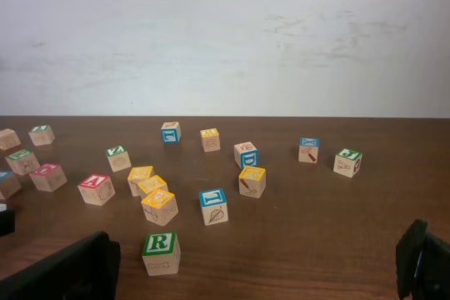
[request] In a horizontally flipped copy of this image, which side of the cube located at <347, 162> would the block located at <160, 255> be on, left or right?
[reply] right
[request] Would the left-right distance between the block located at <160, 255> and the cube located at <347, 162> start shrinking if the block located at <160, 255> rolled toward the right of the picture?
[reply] yes
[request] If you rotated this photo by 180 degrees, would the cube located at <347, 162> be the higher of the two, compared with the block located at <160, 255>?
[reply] no
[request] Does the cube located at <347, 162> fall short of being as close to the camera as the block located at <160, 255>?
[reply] yes
